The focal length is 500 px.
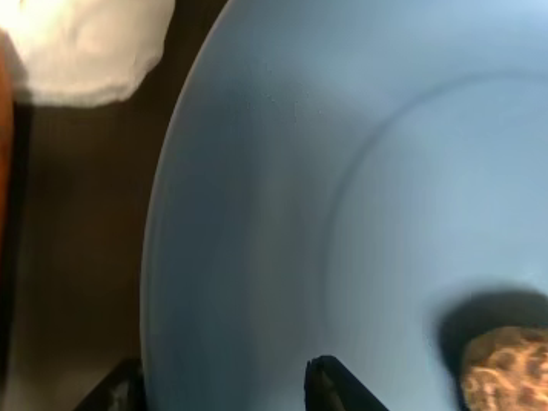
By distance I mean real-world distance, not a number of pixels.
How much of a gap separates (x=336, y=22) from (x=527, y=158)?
2.74 inches

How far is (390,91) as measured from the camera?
0.438ft

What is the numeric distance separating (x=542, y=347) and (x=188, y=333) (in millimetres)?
84

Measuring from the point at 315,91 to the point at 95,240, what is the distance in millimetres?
66

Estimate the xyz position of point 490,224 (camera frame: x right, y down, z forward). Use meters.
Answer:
(0.058, 0.005, 0.141)

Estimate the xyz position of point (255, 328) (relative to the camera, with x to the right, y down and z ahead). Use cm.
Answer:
(-0.4, 2.8, 11.4)

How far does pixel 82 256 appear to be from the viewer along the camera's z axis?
124mm

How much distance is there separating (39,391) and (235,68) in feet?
0.302

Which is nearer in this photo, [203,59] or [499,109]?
[203,59]

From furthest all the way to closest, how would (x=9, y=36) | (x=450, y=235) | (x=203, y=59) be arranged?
1. (x=450, y=235)
2. (x=9, y=36)
3. (x=203, y=59)

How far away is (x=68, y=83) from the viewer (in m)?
0.124

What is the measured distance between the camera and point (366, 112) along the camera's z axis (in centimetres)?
13.2

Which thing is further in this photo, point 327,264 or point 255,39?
point 327,264

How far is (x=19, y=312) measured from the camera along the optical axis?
12.0 centimetres

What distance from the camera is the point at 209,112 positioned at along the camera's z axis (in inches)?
3.65

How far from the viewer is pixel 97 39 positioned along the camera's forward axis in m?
0.123

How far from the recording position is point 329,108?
0.126 meters

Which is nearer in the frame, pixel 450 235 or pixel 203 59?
pixel 203 59

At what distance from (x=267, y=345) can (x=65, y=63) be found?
0.086 meters

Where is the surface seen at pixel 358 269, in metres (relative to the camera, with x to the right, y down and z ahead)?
(0.022, 0.017, 0.132)

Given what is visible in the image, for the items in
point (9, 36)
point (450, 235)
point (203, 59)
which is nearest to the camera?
point (203, 59)

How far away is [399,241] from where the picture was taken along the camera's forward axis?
0.135 metres

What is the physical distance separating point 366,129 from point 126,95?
64 millimetres
